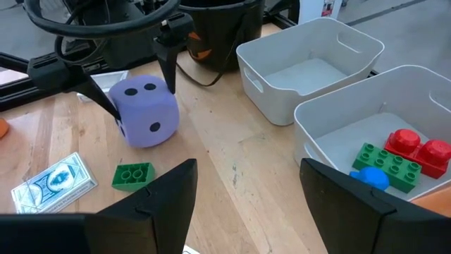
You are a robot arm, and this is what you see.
Which horizontal and vertical shift centers the end effector on the green brick at x=402, y=169 (cm)? Answer in a sentence. The lateral and vertical move bringing the gripper in line with the green brick at x=402, y=169 is 19.6 centimeters right and 8.3 centimeters down.
If the hand keeps moving straight where it points, how far until the fingertips are level with the green brick at x=402, y=169 (cm)? Answer in a sentence. In the pointing direction, the distance still to close between the jaws and the green brick at x=402, y=169 is 13.5 centimeters.
